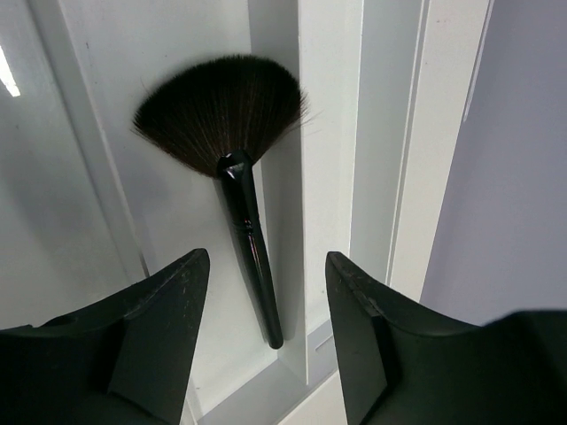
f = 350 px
### What is the fingertip distance to the black fan brush at <221, 116>?
6.2 cm

